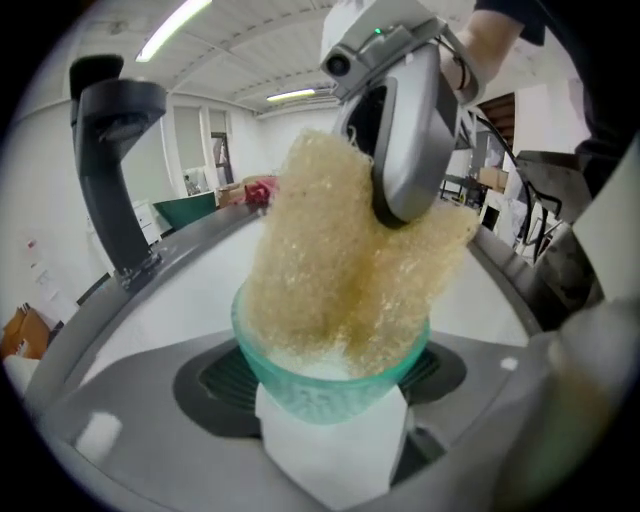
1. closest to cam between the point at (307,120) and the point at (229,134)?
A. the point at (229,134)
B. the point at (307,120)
A
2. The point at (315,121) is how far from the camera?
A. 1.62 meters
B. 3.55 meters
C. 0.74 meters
B
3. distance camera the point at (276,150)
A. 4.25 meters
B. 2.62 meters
A
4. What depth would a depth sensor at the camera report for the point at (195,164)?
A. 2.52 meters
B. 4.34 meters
A
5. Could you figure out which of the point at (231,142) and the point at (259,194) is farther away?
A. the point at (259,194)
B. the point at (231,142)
B
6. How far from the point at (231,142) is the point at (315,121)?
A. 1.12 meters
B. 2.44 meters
B
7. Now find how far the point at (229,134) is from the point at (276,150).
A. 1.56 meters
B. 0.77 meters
A
